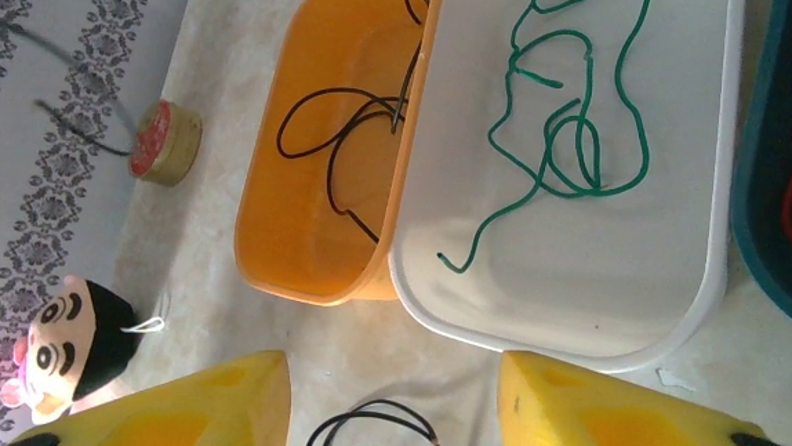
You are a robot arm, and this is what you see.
Query: How far left/right must the TCP travel to sit in line with the orange tray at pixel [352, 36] (centimetres)? Answer in a sentence.
Result: The left/right gap between the gripper fingers and the orange tray measures 3 centimeters to the left.
Query: How far must the jaws travel forward to reach the level of the orange tray (centimetres)? Answer in a sentence.
Result: The forward offset of the orange tray from the gripper's fingertips along the tool axis is 39 centimeters.
